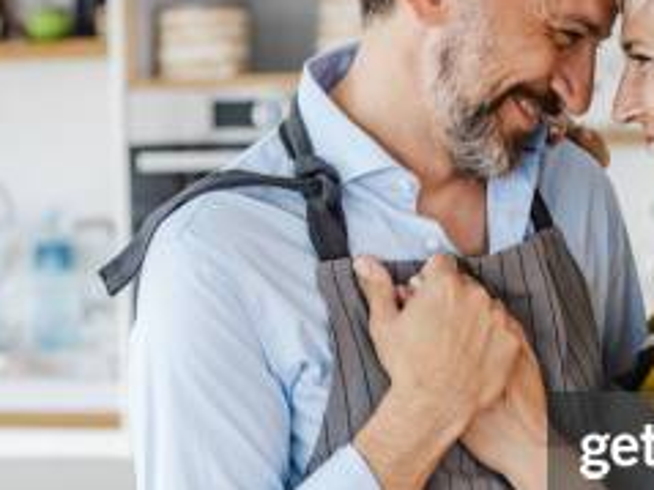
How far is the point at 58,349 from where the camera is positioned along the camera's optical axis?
16.7ft

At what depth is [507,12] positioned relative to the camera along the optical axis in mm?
1551

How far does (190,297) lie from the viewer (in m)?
1.48

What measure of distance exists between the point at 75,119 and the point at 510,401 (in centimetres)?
379

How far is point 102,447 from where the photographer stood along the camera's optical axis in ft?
14.7

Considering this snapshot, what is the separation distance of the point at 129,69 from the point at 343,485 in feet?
10.4

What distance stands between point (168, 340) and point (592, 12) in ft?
1.45

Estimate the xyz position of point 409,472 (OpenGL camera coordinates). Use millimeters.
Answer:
(62, -172, -1443)

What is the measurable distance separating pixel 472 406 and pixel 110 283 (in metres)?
0.32

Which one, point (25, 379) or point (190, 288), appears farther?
point (25, 379)

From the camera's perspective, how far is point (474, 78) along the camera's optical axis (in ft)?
5.18

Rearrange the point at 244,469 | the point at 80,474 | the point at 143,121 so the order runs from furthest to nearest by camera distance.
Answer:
1. the point at 143,121
2. the point at 80,474
3. the point at 244,469

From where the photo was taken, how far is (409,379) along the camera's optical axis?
57.0 inches

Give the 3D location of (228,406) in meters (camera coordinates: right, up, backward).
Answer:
(-0.08, -0.12, -1.47)

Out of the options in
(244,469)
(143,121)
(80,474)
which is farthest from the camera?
(143,121)

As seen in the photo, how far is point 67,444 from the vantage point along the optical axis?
4.52 meters

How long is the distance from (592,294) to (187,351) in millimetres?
478

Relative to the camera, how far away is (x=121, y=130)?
4.50 metres

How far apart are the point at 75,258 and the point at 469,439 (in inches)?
145

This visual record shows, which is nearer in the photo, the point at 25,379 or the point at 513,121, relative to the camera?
the point at 513,121

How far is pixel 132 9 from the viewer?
14.8 ft

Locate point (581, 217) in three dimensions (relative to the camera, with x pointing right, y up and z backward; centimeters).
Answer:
(24, 3, -178)

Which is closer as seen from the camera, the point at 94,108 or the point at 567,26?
the point at 567,26
